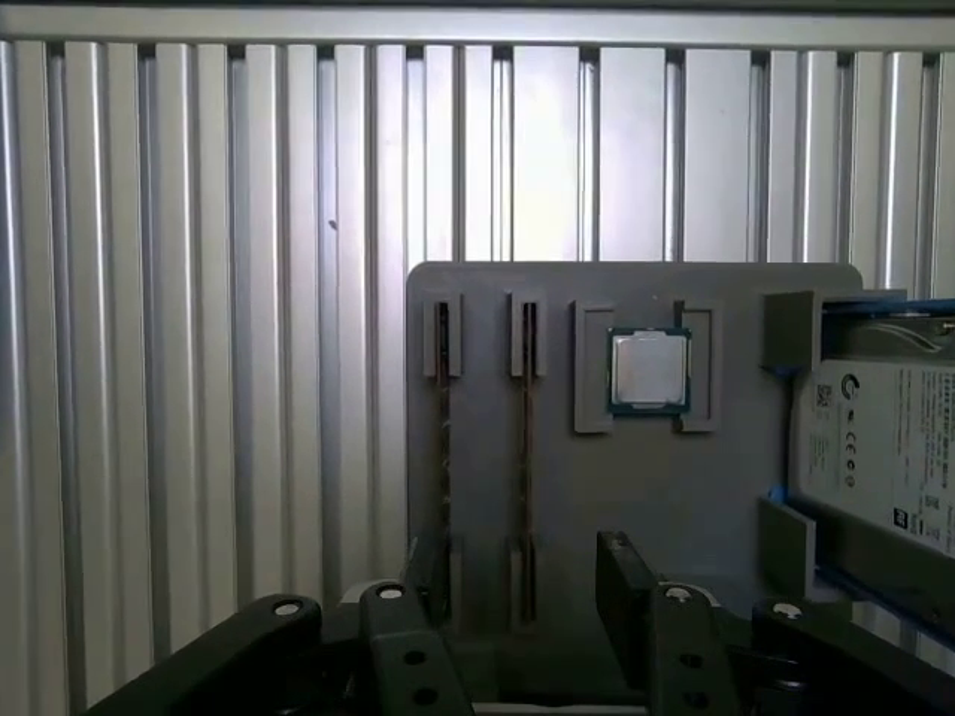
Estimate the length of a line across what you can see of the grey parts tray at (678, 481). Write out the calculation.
Real size ≈ 17.1 cm
Edges: (408, 477), (782, 477)
Size in pixels = 782 − 408 = 374 px
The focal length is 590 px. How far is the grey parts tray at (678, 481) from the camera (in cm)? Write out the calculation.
Depth = focal length × real size / size in pixels = 590 × 17.1 / 374 = 27.0 cm
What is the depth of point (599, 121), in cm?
26.7
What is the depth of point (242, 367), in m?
0.27
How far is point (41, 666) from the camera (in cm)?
27.7
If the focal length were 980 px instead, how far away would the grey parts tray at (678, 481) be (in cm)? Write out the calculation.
Depth = focal length × real size / size in pixels = 980 × 17.1 / 374 = 44.8 cm
